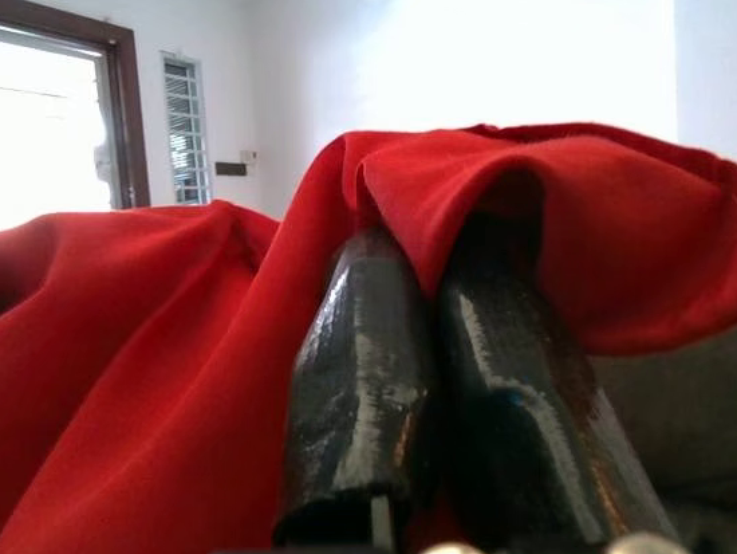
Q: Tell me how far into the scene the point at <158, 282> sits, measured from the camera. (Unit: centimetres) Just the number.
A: 11.3
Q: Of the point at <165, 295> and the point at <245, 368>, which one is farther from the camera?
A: point at <165, 295>
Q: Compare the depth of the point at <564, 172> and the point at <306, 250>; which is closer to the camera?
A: point at <564, 172>
